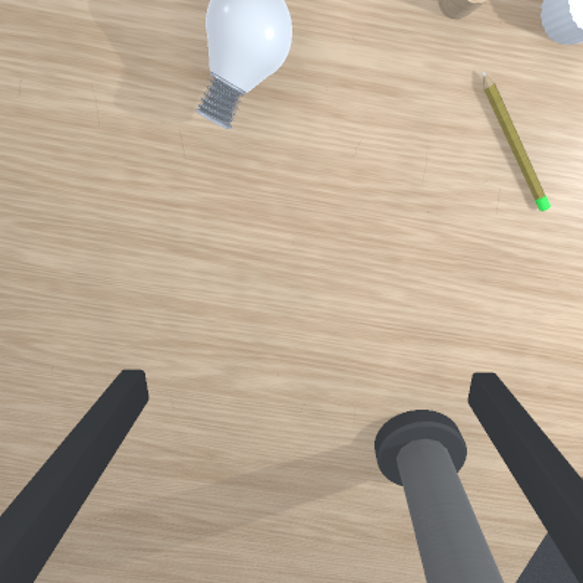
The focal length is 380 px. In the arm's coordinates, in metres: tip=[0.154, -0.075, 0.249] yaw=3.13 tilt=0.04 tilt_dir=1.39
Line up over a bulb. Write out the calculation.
Bulb: pixel (243, 43)
Where the gripper would land: (310, 223)
Error right in the image ≈ -0.039 m
Error up in the image ≈ 0.116 m
Image right, in the arm's axes = (cos(yaw), sin(yaw)) = (cos(3.13), sin(3.13)) = (-1.000, 0.012)
Image up, in the arm's axes = (-sin(yaw), cos(yaw)) = (-0.012, -1.000)
Move = error right × image right + error up × image up = -0.039 × (-1.000, 0.012) + 0.116 × (-0.012, -1.000) = (0.038, -0.116) m
Goal = tip + move = (0.154, -0.075) + (0.038, -0.116) = (0.192, -0.191) m
Distance to move = √(0.038² + (-0.116)²) = 0.122 m
Lined up already (within 0.02 m)? 0.122 ≥ 0.02, so no
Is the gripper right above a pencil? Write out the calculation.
Pencil: pixel (514, 143)
Where the gripper would land: (310, 223)
Error right in the image ≈ 0.148 m
Error up in the image ≈ 0.062 m
Image right, in the arm's axes = (cos(yaw), sin(yaw)) = (cos(3.13), sin(3.13)) = (-1.000, 0.012)
Image up, in the arm's axes = (-sin(yaw), cos(yaw)) = (-0.012, -1.000)
Move = error right × image right + error up × image up = 0.148 × (-1.000, 0.012) + 0.062 × (-0.012, -1.000) = (-0.149, -0.060) m
Goal = tip + move = (0.154, -0.075) + (-0.149, -0.060) = (0.005, -0.135) m
Distance to move = √((-0.149)² + (-0.060)²) = 0.161 m
Lined up (within 0.02 m)? 0.161 ≥ 0.02, so no
